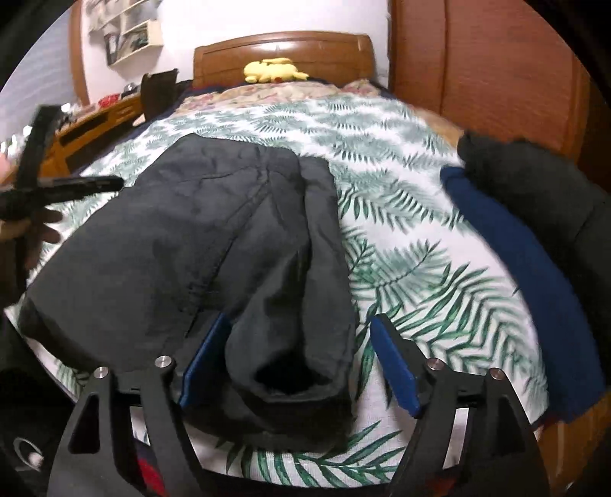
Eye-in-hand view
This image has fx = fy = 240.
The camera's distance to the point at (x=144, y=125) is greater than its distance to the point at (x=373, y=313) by 81.0 cm.
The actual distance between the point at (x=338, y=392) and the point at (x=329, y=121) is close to 70.2 cm.
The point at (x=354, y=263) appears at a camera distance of 20.9 cm.
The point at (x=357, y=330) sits 15.1 cm from the camera.
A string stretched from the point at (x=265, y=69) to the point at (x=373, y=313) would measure 179.5 cm.
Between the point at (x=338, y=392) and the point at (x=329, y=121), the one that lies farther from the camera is the point at (x=329, y=121).
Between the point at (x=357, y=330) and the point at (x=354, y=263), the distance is 7.4 cm.
